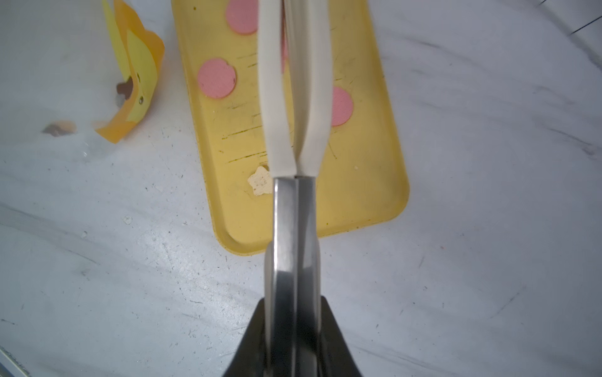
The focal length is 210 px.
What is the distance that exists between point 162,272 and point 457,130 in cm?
37.7

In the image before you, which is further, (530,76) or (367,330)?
(530,76)

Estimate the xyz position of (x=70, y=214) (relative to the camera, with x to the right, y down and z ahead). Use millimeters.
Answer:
(-243, 26, 230)

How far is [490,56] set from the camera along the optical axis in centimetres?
26.3

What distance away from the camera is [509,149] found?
25.8cm

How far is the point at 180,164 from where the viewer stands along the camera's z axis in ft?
0.785

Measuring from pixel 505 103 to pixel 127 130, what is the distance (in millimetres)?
445

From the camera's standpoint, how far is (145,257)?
0.761 feet

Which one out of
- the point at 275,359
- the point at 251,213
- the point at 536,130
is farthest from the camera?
the point at 536,130

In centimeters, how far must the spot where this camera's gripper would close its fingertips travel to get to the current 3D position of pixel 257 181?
15.5

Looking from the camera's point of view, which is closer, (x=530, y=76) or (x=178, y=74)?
(x=178, y=74)

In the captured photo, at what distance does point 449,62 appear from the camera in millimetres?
260

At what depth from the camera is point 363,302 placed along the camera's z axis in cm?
23.9

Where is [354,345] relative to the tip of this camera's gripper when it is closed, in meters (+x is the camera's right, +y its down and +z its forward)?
(0.068, 0.113, 0.140)

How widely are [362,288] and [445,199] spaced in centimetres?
13.8

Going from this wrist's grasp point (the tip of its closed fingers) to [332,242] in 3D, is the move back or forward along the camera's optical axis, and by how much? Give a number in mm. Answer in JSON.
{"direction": "forward", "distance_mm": 146}

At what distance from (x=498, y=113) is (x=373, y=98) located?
0.159 m

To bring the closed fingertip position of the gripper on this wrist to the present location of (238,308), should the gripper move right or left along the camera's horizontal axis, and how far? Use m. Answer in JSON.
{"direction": "left", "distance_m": 0.061}

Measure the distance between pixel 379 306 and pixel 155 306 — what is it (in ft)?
0.814

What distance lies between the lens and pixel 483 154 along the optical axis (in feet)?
0.839

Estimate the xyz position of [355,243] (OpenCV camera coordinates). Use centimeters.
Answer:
(7.2, 5.8, 24.2)

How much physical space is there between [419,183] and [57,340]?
0.429 m

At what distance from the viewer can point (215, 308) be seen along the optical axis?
23.2 cm

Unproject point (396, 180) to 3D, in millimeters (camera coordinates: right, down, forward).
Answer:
(121, -9, 245)

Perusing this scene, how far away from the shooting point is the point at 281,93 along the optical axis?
6.1 centimetres

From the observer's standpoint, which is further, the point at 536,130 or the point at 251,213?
the point at 536,130

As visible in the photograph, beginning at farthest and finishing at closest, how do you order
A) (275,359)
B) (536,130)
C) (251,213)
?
(536,130) → (251,213) → (275,359)
